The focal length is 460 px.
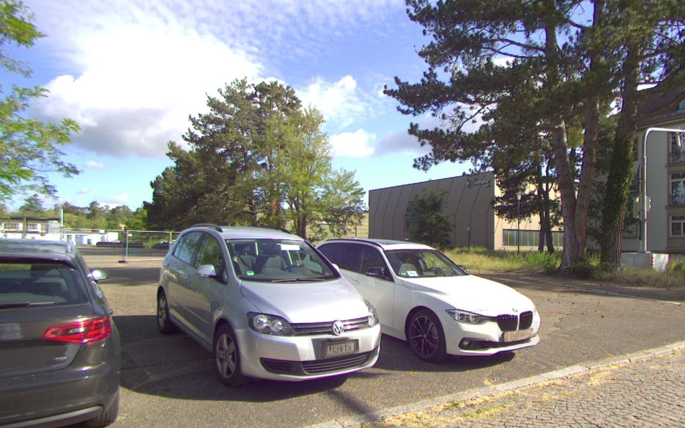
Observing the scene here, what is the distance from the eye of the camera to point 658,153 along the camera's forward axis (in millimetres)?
41014

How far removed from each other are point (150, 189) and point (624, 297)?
74.7 m

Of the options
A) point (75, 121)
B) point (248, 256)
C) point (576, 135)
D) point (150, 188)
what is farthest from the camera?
point (150, 188)

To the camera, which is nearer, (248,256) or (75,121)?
(248,256)

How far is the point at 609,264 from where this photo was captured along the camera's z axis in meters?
17.8

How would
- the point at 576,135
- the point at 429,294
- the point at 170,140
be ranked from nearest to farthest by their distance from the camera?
the point at 429,294 < the point at 576,135 < the point at 170,140

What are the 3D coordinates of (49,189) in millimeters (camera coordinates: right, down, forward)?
(-8776, -691, 14129)

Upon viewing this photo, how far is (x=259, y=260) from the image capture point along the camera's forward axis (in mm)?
6637

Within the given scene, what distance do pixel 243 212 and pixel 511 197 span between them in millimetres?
28941

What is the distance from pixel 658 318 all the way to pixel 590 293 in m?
3.34

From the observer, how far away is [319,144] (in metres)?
43.4

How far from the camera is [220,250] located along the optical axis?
5.57 metres

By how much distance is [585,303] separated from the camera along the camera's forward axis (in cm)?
1041

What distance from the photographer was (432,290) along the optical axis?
5.92 metres

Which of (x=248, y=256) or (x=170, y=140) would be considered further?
(x=170, y=140)

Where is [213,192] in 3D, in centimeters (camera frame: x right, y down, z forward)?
(-1238, -198, 4494)

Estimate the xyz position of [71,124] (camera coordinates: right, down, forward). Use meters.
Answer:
(-5.98, -1.89, 10.43)

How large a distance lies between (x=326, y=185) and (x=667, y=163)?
99.8 ft

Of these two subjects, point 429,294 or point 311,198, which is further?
point 311,198

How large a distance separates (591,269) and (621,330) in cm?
1045

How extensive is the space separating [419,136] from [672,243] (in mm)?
35283

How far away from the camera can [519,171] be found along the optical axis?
41694 mm

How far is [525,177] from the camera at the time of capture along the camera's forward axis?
135ft
